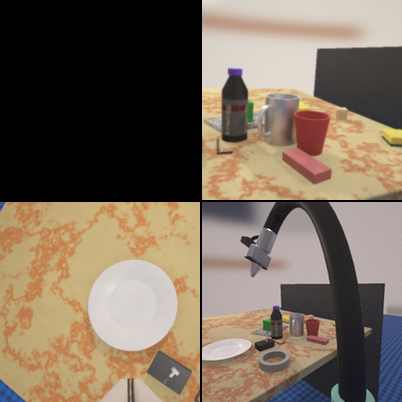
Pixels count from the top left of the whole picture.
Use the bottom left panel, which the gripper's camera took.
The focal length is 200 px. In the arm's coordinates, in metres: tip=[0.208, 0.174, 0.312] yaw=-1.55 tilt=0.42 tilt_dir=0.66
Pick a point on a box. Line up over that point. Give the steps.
Box: at (164, 370)
Spot straight below the gripper: (166, 348)
Gap right in the image ≈ -0.003 m
Gap up in the image ≈ -0.036 m
Image right, in the arm's axes = (cos(yaw), sin(yaw)) = (cos(-1.55), sin(-1.55)) = (0.021, -1.000)
Image up, in the arm's axes = (-sin(yaw), cos(yaw)) = (1.000, 0.021)
Move = gap right × image right + gap up × image up = -0.003 × (0.021, -1.000) + (-0.036) × (1.000, 0.021) = (-0.036, 0.002) m
New position = tip + move = (0.208, 0.174) + (-0.036, 0.002) = (0.172, 0.176) m
Distance to move = √((-0.036)² + 0.002²) = 0.036 m
Lined up to begin with (within 0.02 m)? 0.036 ≥ 0.02, so no
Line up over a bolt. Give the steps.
Bolt: at (172, 374)
Spot straight below the gripper: (166, 348)
Gap right in the image ≈ 0.010 m
Gap up in the image ≈ -0.041 m
Image right, in the arm's axes = (cos(yaw), sin(yaw)) = (cos(-1.55), sin(-1.55)) = (0.021, -1.000)
Image up, in the arm's axes = (-sin(yaw), cos(yaw)) = (1.000, 0.021)
Move = gap right × image right + gap up × image up = 0.010 × (0.021, -1.000) + (-0.041) × (1.000, 0.021) = (-0.041, -0.011) m
New position = tip + move = (0.208, 0.174) + (-0.041, -0.011) = (0.167, 0.163) m
Distance to move = √((-0.041)² + (-0.011)²) = 0.042 m
Lined up to begin with (within 0.02 m)? 0.042 ≥ 0.02, so no
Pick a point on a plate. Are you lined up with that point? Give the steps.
Plate: at (132, 304)
Spot straight below the gripper: (166, 348)
Gap right in the image ≈ -0.066 m
Gap up in the image ≈ 0.085 m
Image right, in the arm's axes = (cos(yaw), sin(yaw)) = (cos(-1.55), sin(-1.55)) = (0.021, -1.000)
Image up, in the arm's axes = (-sin(yaw), cos(yaw)) = (1.000, 0.021)
Move = gap right × image right + gap up × image up = -0.066 × (0.021, -1.000) + 0.085 × (1.000, 0.021) = (0.084, 0.068) m
New position = tip + move = (0.208, 0.174) + (0.084, 0.068) = (0.292, 0.242) m
Distance to move = √(0.084² + 0.068²) = 0.108 m
Lined up (within 0.02 m)? 0.108 ≥ 0.02, so no
